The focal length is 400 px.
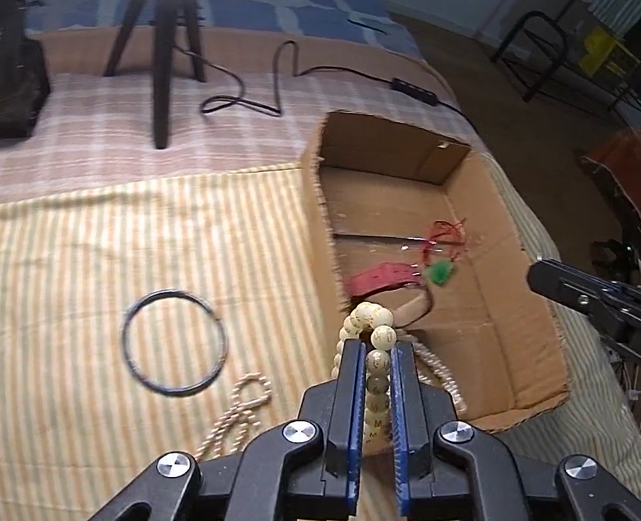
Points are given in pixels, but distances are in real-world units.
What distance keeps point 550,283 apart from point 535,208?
1.10m

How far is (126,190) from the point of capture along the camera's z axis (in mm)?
281

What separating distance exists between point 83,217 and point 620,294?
0.35 metres

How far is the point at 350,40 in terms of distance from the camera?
1.914 feet

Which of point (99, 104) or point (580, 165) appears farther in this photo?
point (580, 165)

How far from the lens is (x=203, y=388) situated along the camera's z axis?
23.6cm

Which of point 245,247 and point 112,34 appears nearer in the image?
point 245,247

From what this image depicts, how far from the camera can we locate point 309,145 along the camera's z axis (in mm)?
316

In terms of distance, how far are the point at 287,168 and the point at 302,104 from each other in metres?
0.11

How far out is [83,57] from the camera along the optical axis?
35.2cm

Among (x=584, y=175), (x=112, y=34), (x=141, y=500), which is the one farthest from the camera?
(x=584, y=175)

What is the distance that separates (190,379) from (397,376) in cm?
17.5

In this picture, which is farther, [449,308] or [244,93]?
[244,93]

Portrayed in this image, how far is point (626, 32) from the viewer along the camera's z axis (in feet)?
4.62

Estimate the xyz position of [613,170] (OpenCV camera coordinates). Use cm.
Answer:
(119.8, -37.4, 132.4)

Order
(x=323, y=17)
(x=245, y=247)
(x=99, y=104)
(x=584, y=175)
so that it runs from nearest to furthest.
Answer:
1. (x=245, y=247)
2. (x=99, y=104)
3. (x=323, y=17)
4. (x=584, y=175)

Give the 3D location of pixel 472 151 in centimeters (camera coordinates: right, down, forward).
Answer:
(14.9, -10.9, 37.0)

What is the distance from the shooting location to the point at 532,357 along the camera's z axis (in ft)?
0.96

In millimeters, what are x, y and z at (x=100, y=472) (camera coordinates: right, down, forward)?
(-131, 121, 186)

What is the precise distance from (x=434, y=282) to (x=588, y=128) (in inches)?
84.67

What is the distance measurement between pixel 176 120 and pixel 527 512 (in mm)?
386

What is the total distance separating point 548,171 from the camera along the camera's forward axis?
1.30 metres

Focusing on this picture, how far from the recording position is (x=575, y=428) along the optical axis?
0.997 ft
